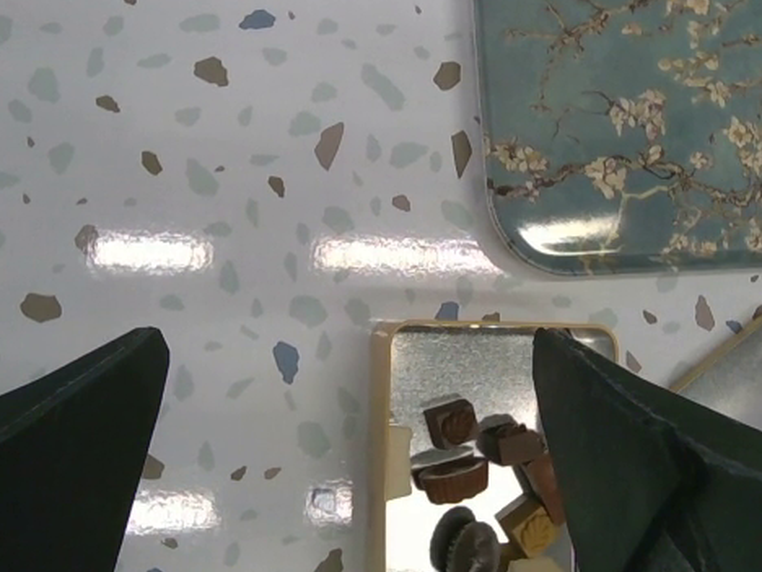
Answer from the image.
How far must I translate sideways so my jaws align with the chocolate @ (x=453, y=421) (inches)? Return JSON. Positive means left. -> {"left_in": -1.8}
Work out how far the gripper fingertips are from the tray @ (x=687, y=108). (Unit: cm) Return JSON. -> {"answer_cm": 31.6}
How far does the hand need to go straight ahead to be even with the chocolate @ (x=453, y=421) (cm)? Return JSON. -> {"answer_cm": 6.2}
